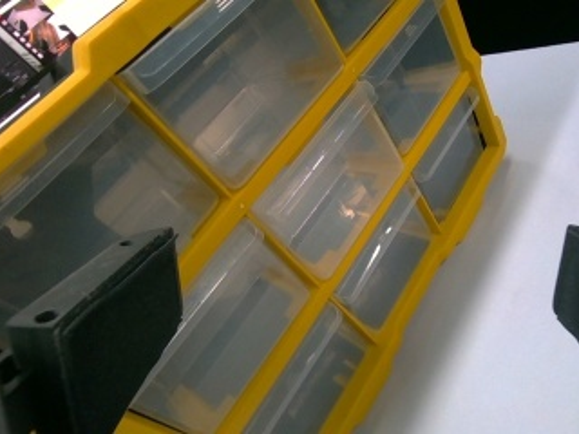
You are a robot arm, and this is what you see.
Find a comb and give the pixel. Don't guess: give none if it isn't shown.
none
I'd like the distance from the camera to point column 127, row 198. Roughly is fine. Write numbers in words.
One hundred ninety-three millimetres.
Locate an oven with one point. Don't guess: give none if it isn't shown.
none
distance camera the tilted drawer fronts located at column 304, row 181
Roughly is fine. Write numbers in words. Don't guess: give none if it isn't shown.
Two hundred forty-five millimetres.
